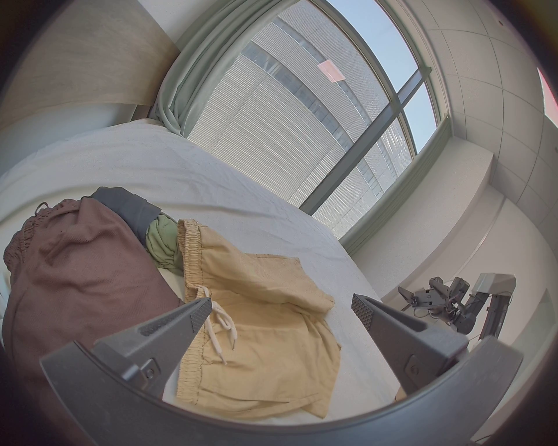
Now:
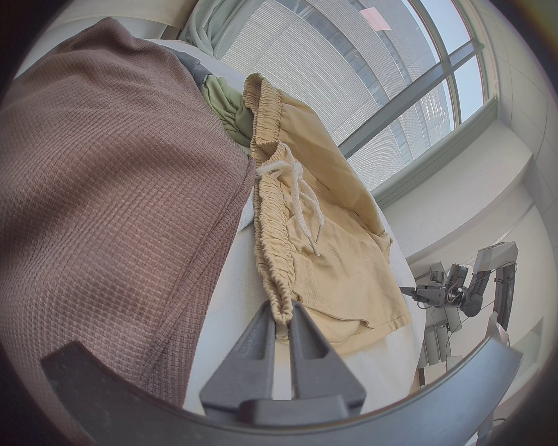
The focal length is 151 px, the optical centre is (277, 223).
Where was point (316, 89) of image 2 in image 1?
[277, 154]
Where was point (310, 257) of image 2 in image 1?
[221, 364]
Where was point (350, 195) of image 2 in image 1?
[274, 298]
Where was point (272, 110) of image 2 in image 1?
[194, 259]
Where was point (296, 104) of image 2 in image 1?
[214, 245]
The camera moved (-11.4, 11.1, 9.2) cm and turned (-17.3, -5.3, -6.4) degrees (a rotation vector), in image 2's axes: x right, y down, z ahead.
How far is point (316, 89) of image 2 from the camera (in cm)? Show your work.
In image 1: (277, 154)
Lens distortion: too large to triangulate
Depth ≈ 91.7 cm
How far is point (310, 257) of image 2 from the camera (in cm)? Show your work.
In image 1: (221, 364)
Lens distortion: too large to triangulate
Depth ≈ 13.1 cm
